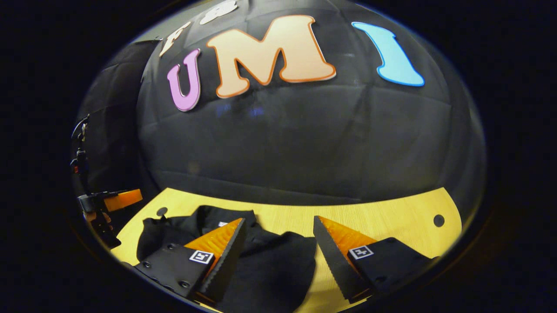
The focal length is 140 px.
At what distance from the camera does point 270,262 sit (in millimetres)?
199

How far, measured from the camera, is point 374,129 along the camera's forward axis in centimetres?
30.4

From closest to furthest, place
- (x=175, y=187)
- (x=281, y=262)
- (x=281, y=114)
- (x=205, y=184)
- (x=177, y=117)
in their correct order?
1. (x=281, y=262)
2. (x=281, y=114)
3. (x=177, y=117)
4. (x=205, y=184)
5. (x=175, y=187)

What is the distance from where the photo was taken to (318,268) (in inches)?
6.85

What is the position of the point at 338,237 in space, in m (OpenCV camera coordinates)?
(0.049, 0.060, 0.094)

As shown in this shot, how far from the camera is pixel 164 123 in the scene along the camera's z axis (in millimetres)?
511

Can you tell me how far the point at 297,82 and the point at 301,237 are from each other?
0.41 m

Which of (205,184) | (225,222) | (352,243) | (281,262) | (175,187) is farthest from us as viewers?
(175,187)

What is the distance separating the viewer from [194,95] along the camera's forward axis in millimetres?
407

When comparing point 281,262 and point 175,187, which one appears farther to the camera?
point 175,187

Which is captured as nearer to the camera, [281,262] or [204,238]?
[204,238]

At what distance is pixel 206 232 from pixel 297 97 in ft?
1.46

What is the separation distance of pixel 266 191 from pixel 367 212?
1.131 feet

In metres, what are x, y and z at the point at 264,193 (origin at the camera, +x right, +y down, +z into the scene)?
(-0.041, 0.096, 0.518)

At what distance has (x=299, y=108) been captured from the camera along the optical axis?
13.52 inches

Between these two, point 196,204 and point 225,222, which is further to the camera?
point 196,204

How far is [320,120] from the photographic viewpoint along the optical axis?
342 millimetres

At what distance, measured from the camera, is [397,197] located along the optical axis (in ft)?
1.17

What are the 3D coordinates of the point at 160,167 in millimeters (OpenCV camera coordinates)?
(-737, -20, 694)

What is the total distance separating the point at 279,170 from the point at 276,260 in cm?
31.0

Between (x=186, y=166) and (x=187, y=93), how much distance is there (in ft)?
1.24

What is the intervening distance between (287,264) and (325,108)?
0.40 m

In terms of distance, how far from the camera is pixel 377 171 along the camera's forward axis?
0.35m
